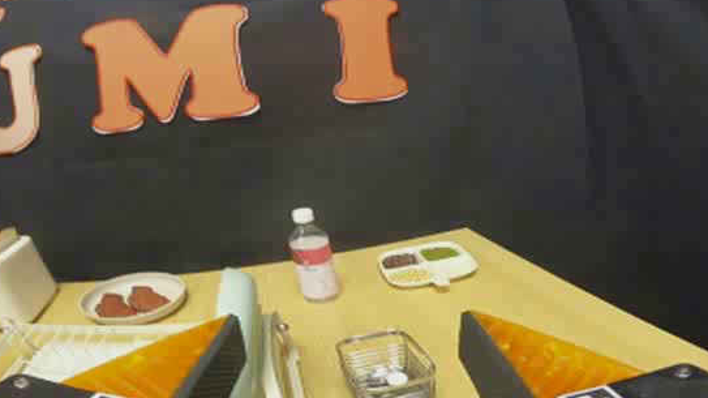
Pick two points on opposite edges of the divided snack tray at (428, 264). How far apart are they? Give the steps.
True size ≈ 17.0 cm
Edge pixels: (380, 264), (477, 264)
Size in the image = 477 - 380 = 97 px
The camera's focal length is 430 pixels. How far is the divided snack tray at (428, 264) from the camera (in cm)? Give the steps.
Distance = focal length * true size / size in the image = 430 * 17.0 / 97 = 75.4 cm
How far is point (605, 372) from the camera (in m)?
0.083
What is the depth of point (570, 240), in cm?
93.7
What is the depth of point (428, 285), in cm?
65.4
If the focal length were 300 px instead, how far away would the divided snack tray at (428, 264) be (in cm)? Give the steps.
Distance = focal length * true size / size in the image = 300 * 17.0 / 97 = 52.6 cm
